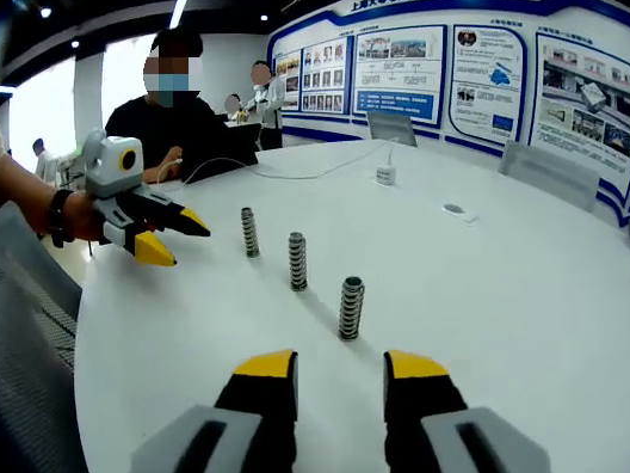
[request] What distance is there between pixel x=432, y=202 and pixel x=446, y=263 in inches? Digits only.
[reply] 8.3
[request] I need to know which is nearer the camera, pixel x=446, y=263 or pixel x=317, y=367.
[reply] pixel x=317, y=367
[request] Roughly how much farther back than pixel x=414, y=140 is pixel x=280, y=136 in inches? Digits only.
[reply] 32.7
